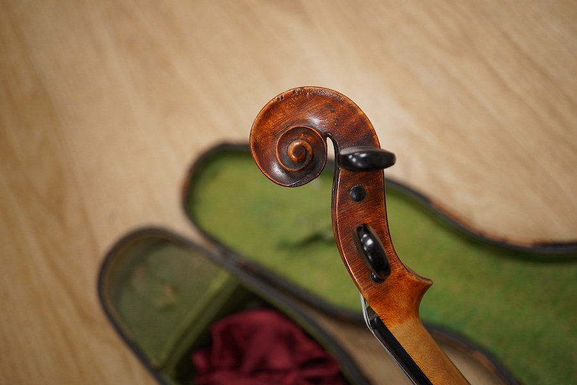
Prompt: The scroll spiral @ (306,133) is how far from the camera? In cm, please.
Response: About 29.2 cm

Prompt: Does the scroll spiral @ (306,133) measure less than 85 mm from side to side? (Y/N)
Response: Y

